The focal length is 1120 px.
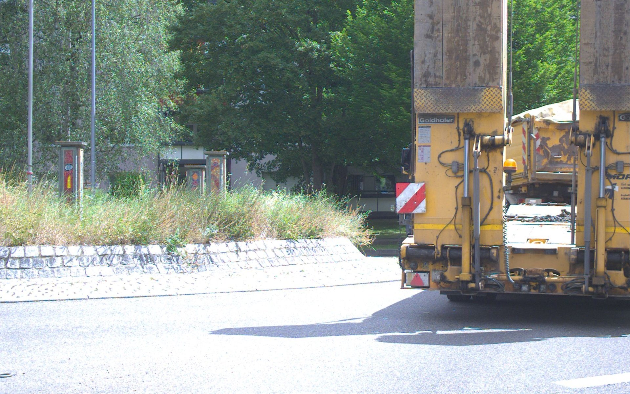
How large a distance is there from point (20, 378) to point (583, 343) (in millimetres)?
4620

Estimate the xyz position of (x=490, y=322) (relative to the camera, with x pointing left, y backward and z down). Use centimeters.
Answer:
(-170, -1078, 123)

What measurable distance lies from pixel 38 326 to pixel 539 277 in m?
4.66

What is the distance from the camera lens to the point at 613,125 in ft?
32.1

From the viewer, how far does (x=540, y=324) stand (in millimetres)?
10563

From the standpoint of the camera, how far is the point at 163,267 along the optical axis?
14766 millimetres

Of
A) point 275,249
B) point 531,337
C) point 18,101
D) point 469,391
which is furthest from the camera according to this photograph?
point 18,101

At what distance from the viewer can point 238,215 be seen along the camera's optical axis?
1607 centimetres

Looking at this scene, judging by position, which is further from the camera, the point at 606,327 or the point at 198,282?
the point at 198,282

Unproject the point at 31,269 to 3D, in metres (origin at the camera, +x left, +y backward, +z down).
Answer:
(3.54, -14.17, 0.96)

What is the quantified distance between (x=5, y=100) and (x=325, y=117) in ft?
36.4

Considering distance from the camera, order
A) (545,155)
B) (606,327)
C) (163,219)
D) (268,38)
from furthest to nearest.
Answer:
1. (268,38)
2. (545,155)
3. (163,219)
4. (606,327)

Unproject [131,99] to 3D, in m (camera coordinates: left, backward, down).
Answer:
(6.26, -38.80, -3.18)

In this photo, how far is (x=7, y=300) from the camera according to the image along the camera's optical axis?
12.1 metres

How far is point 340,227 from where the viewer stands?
17.7m

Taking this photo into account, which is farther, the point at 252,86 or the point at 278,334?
the point at 252,86

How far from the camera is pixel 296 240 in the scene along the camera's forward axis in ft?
55.1

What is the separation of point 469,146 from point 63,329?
4.08m

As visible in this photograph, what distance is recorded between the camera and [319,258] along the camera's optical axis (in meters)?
16.8

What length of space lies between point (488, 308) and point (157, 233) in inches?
200

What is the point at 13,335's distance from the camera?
10.2 meters

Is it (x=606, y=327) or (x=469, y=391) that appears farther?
(x=606, y=327)

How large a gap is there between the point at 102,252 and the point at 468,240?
19.9ft
